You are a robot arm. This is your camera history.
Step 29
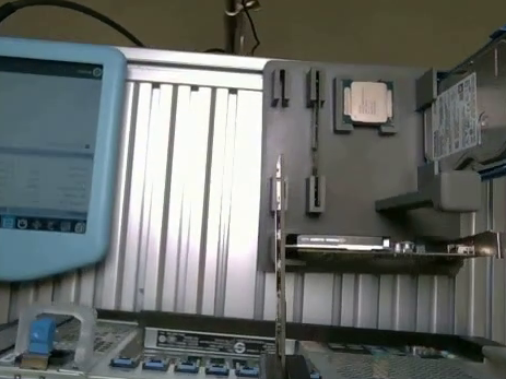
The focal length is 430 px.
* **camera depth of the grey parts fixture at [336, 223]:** 43.0 cm
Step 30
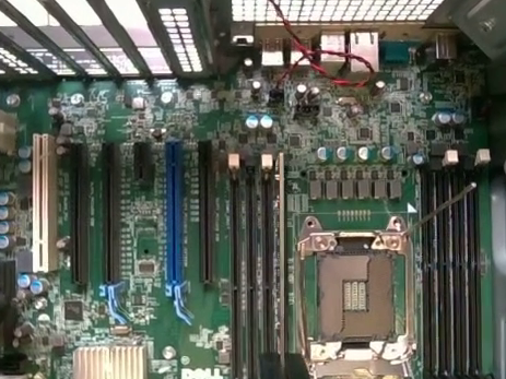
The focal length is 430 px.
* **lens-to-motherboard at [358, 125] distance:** 28.6 cm
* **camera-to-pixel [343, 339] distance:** 27.5 cm
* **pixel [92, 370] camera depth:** 26.6 cm
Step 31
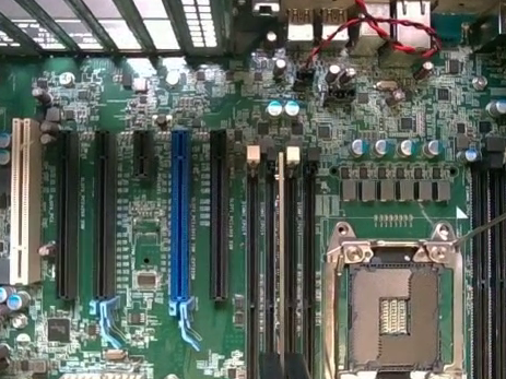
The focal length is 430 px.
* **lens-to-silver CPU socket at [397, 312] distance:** 23.4 cm
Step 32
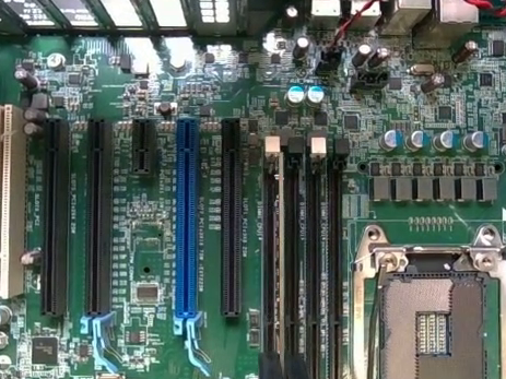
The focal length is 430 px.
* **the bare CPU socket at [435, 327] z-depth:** 20.3 cm
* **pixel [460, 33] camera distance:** 19.5 cm
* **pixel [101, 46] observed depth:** 20.9 cm
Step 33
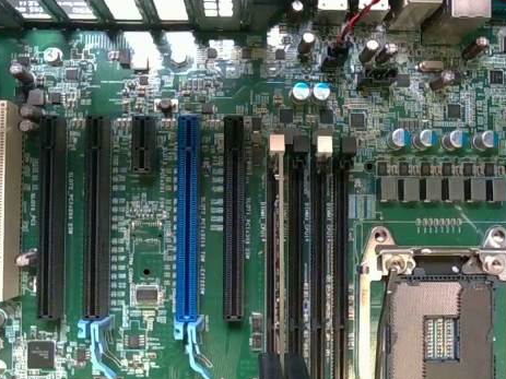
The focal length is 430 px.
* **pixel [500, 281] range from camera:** 20.0 cm
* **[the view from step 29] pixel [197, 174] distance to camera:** 43.9 cm
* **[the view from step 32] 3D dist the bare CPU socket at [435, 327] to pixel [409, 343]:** 1.5 cm
